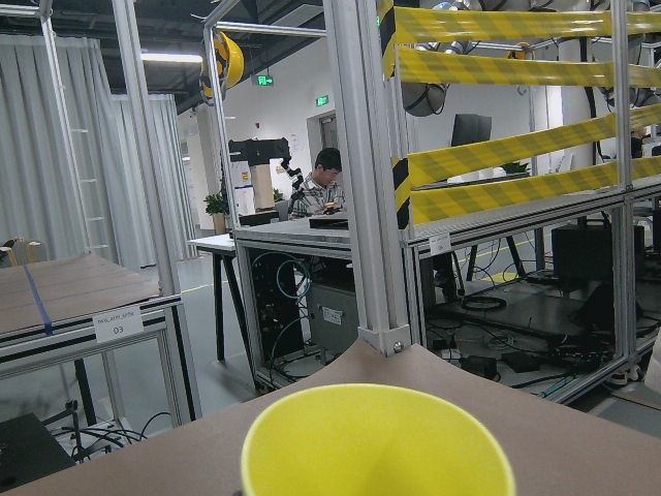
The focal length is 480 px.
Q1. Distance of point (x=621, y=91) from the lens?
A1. About 1781 millimeters

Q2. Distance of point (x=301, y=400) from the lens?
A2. About 224 millimeters

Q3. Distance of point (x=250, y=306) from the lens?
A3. About 2256 millimeters

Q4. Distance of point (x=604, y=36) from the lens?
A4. About 1811 millimeters

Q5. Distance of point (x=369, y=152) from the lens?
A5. About 412 millimeters

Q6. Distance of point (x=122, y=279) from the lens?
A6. About 1190 millimeters

